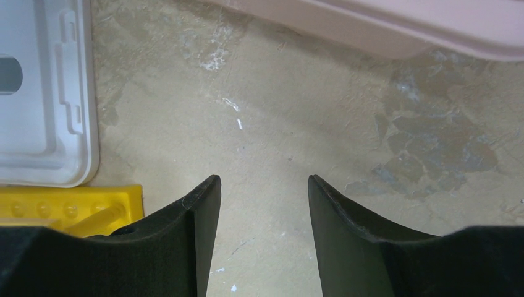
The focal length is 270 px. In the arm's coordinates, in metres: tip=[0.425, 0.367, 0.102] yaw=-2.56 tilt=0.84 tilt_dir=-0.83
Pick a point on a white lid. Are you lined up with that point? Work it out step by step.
White lid: pixel (48, 111)
Spot straight below the gripper: (282, 164)
Offset right in the image ~ -0.232 m
Offset up in the image ~ 0.049 m
Image right, in the arm's axes = (cos(yaw), sin(yaw)) = (cos(-2.56), sin(-2.56)) = (-0.836, -0.549)
Image up, in the arm's axes = (-sin(yaw), cos(yaw)) = (0.549, -0.836)
Move = offset right * image right + offset up * image up = -0.232 * (-0.836, -0.549) + 0.049 * (0.549, -0.836) = (0.221, 0.086) m
Goal = tip + move = (0.425, 0.367) + (0.221, 0.086) = (0.646, 0.453) m
Distance to move = sqrt(0.221**2 + 0.086**2) = 0.237 m
Lined up (within 0.02 m)? 0.237 >= 0.02, so no
